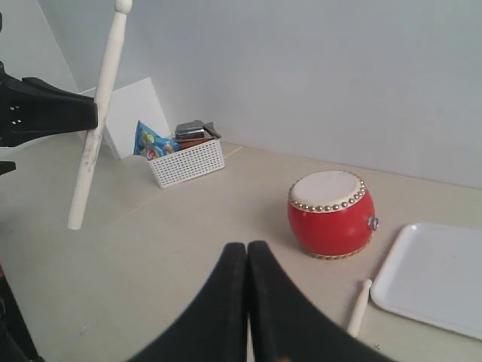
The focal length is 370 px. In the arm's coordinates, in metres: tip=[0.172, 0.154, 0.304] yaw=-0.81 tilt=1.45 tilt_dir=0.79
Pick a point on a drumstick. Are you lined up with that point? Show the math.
Drumstick: pixel (114, 44)
Going straight down, the gripper lands: below the picture
Error right in the picture ≈ -0.106 m
Error up in the picture ≈ 0.270 m
Picture right, in the arm's axes = (cos(yaw), sin(yaw)) = (cos(-0.81), sin(-0.81)) = (0.689, -0.724)
Picture up, in the arm's axes = (-sin(yaw), cos(yaw)) = (0.724, 0.689)
Move = error right × picture right + error up × picture up = -0.106 × (0.689, -0.724) + 0.270 × (0.724, 0.689) = (0.122, 0.263) m
New position = tip + move = (0.172, 0.154) + (0.122, 0.263) = (0.294, 0.417) m
Distance to move = √(0.122² + 0.263²) = 0.290 m
Lined up (within 0.02 m)? 0.290 ≥ 0.02, so no
